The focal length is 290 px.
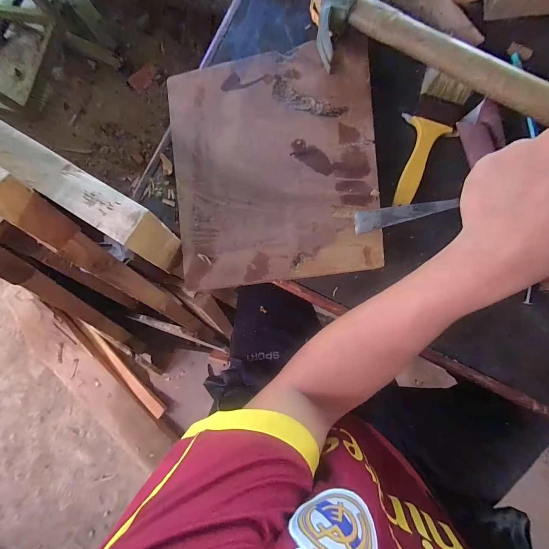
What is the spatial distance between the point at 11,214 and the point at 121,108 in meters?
1.246

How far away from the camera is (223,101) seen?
1.091 ft

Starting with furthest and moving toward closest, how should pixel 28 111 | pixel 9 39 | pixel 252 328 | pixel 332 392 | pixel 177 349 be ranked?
pixel 9 39 > pixel 28 111 > pixel 177 349 > pixel 252 328 > pixel 332 392

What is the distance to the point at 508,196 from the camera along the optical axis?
7.24 inches

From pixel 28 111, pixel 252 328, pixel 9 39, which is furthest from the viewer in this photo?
pixel 9 39

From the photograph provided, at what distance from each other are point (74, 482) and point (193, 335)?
832 millimetres

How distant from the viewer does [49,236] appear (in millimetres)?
295

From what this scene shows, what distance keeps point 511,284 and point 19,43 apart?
2.184 m

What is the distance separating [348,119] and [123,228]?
25.4 cm

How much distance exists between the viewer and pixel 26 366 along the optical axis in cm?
111.9

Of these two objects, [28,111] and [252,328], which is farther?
[28,111]

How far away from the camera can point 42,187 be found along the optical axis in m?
0.257

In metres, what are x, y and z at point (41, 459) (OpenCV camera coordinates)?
(-0.879, 0.698, 1.081)

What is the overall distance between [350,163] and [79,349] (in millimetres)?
1146

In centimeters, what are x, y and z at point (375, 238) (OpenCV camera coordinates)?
(10.6, -3.8, 30.2)

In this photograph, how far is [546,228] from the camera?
0.173 metres

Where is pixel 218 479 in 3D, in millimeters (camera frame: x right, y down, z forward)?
(-38, 139, 193)

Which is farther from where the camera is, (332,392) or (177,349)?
(177,349)

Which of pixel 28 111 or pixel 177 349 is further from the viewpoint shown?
pixel 28 111

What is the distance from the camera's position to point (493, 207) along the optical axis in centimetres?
19.1

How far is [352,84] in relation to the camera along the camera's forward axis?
0.312m

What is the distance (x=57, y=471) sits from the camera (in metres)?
1.062

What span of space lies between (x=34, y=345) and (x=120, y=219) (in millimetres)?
1209
